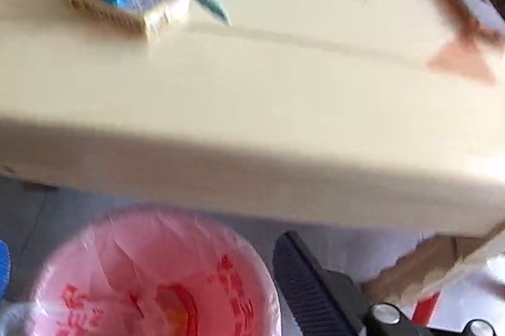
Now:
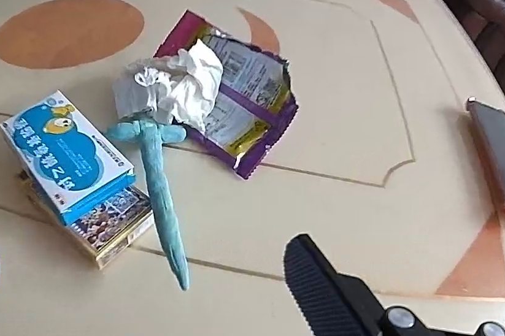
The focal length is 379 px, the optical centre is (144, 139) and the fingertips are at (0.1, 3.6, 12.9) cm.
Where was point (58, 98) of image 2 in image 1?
out of view
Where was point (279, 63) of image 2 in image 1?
out of view
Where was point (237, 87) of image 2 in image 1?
out of view
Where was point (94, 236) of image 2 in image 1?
[139, 8]
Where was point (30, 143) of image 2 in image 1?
out of view
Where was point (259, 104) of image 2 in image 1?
out of view
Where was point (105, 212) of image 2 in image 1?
out of view
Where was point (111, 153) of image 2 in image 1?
out of view
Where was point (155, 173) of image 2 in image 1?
out of view
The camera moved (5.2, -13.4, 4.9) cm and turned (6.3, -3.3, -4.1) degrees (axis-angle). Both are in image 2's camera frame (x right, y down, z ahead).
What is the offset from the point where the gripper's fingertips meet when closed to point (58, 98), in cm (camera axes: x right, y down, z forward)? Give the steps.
Same point in image 1: out of view, so can't triangulate
Depth ≈ 31.3 cm
Right of the camera ≈ -7.3 cm
Down from the camera ≈ -3.4 cm
Offset = (right, down, depth) − fingertips = (-7.3, -3.4, 31.3) − (0.1, 3.6, 12.9) = (-7.4, -7.0, 18.4) cm
If I closed now, would that point be between the fingertips? no
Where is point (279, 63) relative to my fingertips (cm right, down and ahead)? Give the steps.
Same point in image 1: out of view, so can't triangulate
Depth ≈ 30.5 cm
Right of the camera ≈ 11.5 cm
Down from the camera ≈ -6.5 cm
Offset = (right, down, depth) − fingertips = (11.5, -6.5, 30.5) − (0.1, 3.6, 12.9) = (11.4, -10.1, 17.6) cm
If I closed now, would that point be between the fingertips? no
